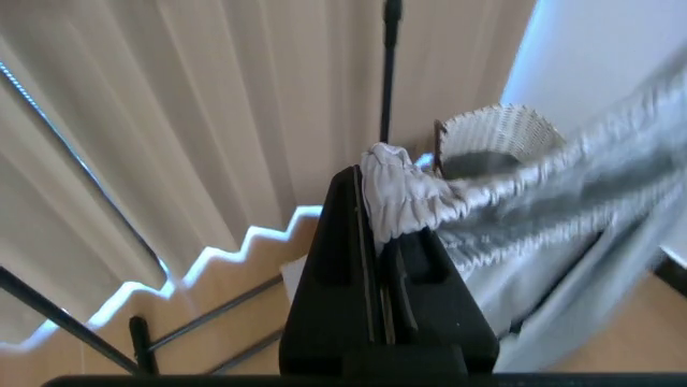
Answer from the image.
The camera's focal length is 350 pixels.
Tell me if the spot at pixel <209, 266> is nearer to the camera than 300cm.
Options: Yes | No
Yes
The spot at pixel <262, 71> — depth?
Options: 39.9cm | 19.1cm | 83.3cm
83.3cm
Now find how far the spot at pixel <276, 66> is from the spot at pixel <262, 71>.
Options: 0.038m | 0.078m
0.038m
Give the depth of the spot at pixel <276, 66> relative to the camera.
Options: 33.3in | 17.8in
33.3in
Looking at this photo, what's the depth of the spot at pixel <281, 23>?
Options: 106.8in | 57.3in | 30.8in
30.8in
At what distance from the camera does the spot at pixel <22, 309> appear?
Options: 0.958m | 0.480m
0.958m
